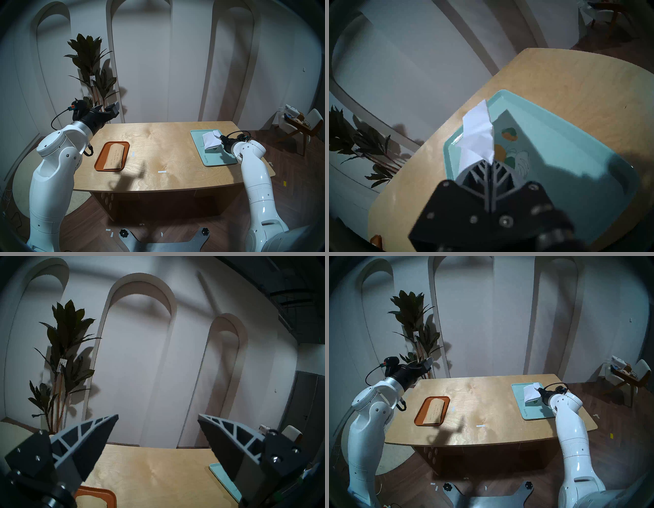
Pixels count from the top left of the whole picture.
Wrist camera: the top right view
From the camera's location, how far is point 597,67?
208mm

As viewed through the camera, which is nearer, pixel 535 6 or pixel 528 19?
pixel 535 6

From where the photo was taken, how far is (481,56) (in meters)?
1.386

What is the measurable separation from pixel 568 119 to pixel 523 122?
81 millimetres

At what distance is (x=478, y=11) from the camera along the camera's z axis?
44.98 inches

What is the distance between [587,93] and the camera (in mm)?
195

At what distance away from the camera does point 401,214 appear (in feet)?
1.012

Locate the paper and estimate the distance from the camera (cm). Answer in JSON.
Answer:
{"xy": [478, 135], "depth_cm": 16.3}

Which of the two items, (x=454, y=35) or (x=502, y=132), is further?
(x=454, y=35)

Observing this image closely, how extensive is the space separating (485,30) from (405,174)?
5.013 ft

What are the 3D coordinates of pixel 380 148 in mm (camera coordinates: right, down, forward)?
(-1188, 247, 1165)

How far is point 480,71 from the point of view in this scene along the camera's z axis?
129.1 centimetres

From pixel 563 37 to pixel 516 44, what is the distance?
0.656 metres

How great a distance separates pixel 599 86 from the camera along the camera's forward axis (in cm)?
18.6

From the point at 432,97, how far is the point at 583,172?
5.024ft

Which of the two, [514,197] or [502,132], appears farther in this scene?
[502,132]

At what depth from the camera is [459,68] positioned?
120.1 cm

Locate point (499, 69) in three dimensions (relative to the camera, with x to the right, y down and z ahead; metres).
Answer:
(0.123, -0.714, 1.537)
